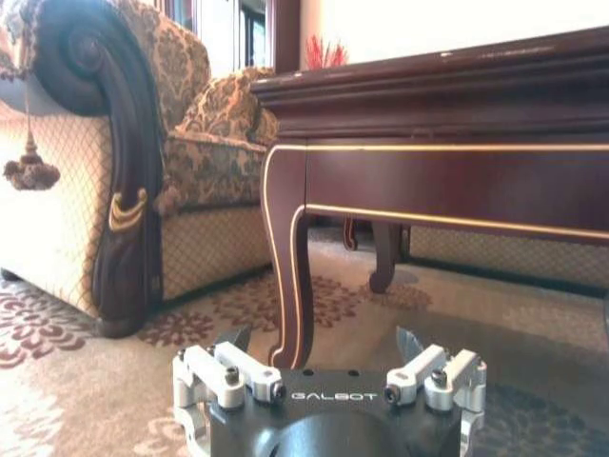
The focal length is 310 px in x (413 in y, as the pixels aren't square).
Distance of the surface at (408, 292) from the lens? Round it.
52 inches

please estimate depth for the surface at (540, 362)
Round it.
33 inches

The surface at (594, 101) or the surface at (125, 359): which one is nearer the camera?
The surface at (594, 101)

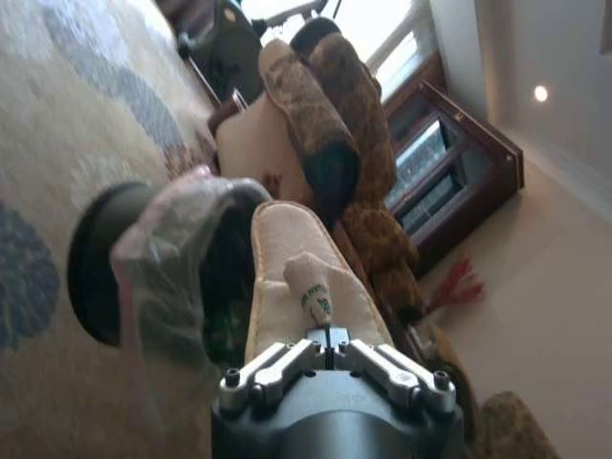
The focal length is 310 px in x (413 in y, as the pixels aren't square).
Distance of the surface at (523, 90) from the lens? Round it.
117 inches

please estimate depth for the surface at (276, 51)
Round it.
61 inches

The surface at (478, 161) or the surface at (20, 303): which one is nearer the camera?
The surface at (20, 303)

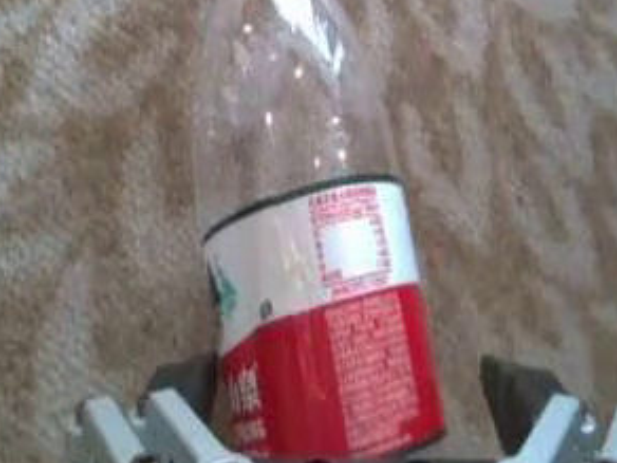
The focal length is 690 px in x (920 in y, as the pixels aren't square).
Distance of the surface at (554, 364) from the lens? Round it.
11 inches

please estimate depth for the surface at (218, 119)
Round it.
8 inches

